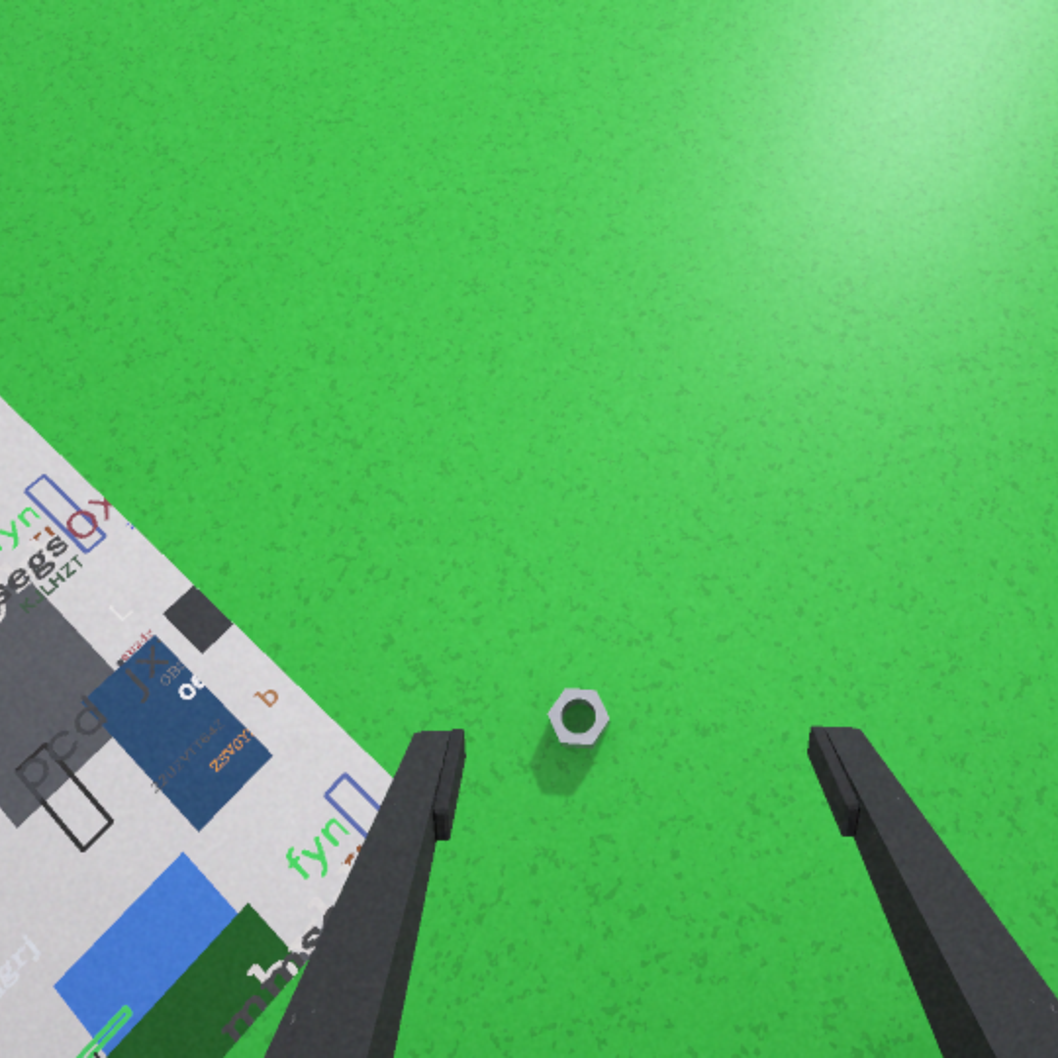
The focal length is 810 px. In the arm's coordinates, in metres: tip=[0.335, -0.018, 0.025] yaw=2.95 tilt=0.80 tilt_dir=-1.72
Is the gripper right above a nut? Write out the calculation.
Nut: at (578, 700)
Spot straight below the gripper: (628, 804)
Error right in the picture ~ -0.015 m
Error up in the picture ~ 0.029 m
Picture right, in the arm's axes = (cos(yaw), sin(yaw)) = (cos(2.95), sin(2.95)) = (-0.982, 0.190)
Picture up, in the arm's axes = (-sin(yaw), cos(yaw)) = (-0.190, -0.982)
Move = error right * picture right + error up * picture up = -0.015 * (-0.982, 0.190) + 0.029 * (-0.190, -0.982) = (0.009, -0.031) m
Target = tip + move = (0.335, -0.018) + (0.009, -0.031) = (0.344, -0.049) m
Length of the move = sqrt(0.009**2 + (-0.031)**2) = 0.032 m
Lined up (within 0.02 m)? 0.032 >= 0.02, so no
